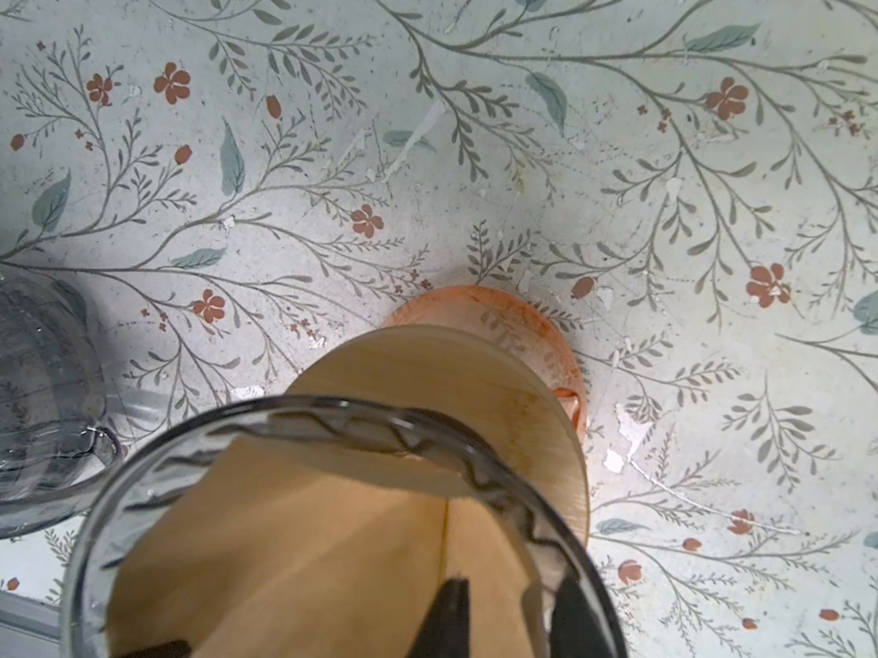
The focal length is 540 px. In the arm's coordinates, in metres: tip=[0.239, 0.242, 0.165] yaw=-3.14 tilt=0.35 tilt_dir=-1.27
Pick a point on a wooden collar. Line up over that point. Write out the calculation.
Wooden collar: pixel (461, 407)
Going straight down, the gripper lands at: (527, 468)
Gap right in the picture: about -0.018 m
Gap up in the picture: about 0.016 m
Picture right, in the arm's axes = (cos(yaw), sin(yaw)) = (cos(-3.14), sin(-3.14)) = (-1.000, -0.002)
Picture up, in the arm's axes = (-sin(yaw), cos(yaw)) = (0.002, -1.000)
Move = gap right * picture right + gap up * picture up = -0.018 * (-1.000, -0.002) + 0.016 * (0.002, -1.000) = (0.018, -0.016) m
Goal = tip + move = (0.239, 0.242) + (0.018, -0.016) = (0.257, 0.226) m
Distance to move = sqrt(0.018^2 + (-0.016)^2) = 0.024 m
Lined up before moving (within 0.02 m)? 0.024 >= 0.02, so no
